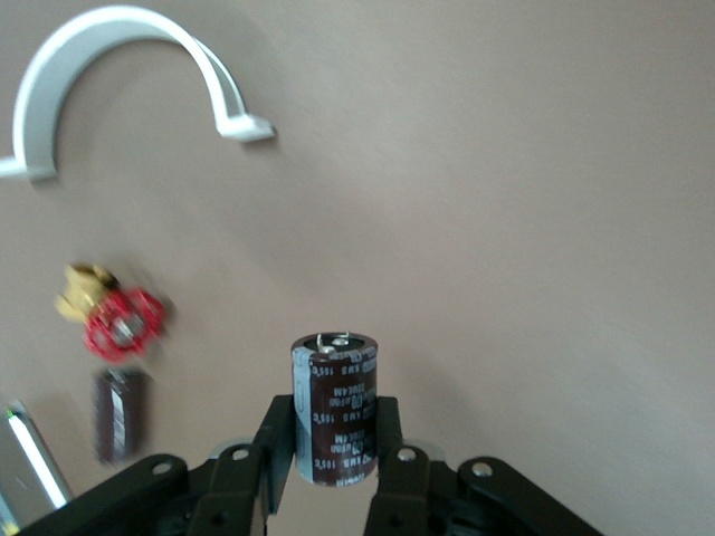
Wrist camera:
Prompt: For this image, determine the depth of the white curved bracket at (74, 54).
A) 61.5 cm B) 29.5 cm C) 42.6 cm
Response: B

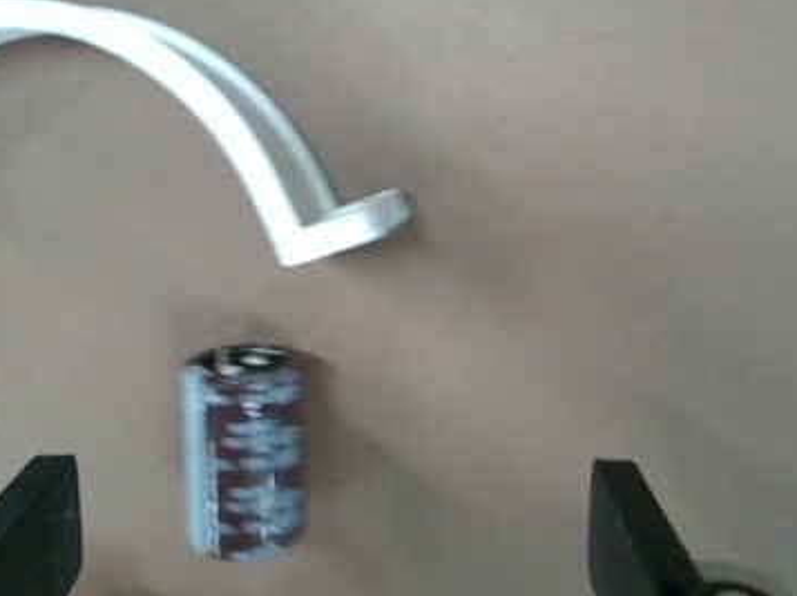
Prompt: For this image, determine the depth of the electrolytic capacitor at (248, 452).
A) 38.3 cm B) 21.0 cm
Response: B

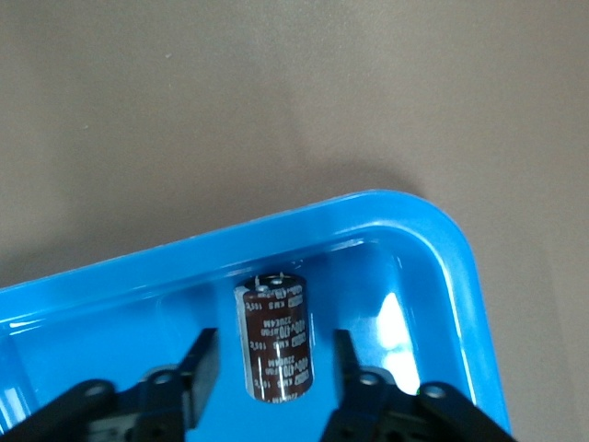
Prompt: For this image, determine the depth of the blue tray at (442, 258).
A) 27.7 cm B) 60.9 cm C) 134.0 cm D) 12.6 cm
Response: D

